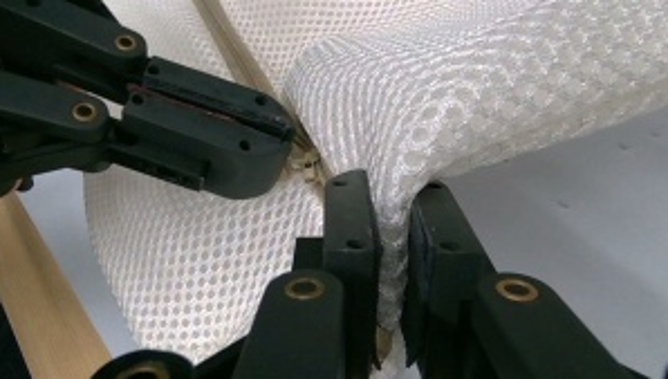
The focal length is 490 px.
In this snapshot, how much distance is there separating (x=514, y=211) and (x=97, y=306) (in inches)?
7.25

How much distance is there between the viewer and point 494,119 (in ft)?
0.319

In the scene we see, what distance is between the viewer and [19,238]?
0.867ft

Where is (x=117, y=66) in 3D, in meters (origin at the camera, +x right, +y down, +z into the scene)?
(-0.061, -0.035, 0.138)

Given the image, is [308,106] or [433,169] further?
[308,106]

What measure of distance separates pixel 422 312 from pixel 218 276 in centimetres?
7.6

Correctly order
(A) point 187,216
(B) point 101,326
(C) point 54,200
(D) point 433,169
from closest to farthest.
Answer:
(D) point 433,169 → (A) point 187,216 → (B) point 101,326 → (C) point 54,200

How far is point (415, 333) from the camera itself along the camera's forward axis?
8.3 cm

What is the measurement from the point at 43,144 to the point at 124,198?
44mm

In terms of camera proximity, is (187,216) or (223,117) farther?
(187,216)

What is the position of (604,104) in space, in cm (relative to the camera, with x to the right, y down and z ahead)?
(5.7, -1.8, 10.2)

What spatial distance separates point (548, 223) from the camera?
159 mm

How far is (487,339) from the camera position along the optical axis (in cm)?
6.4

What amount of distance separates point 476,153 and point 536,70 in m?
0.020

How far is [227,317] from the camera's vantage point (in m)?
0.136

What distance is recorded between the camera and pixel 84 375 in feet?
0.724

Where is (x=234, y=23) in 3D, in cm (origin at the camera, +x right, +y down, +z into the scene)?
(-4.3, -7.2, 21.2)

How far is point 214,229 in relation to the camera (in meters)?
0.144

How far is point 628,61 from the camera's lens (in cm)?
9.9

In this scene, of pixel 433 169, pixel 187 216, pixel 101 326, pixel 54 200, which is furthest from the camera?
pixel 54 200

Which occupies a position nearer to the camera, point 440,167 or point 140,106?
point 440,167

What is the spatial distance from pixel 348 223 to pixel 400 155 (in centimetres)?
2.1

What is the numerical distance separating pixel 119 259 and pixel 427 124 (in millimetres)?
114
